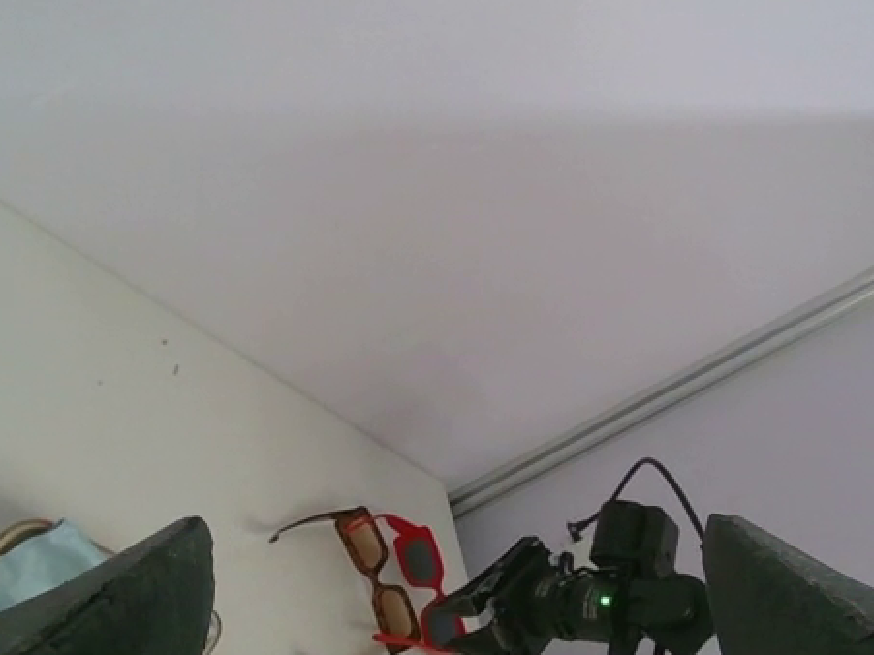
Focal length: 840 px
<question>lateral offset of the smaller light blue cloth at x=55, y=557 from the gripper fingers?</question>
<answer>Left: 9.1 inches</answer>
<question>Checking: how far is the smaller light blue cloth at x=55, y=557 from my camera right now?</question>
<answer>18.5 inches</answer>
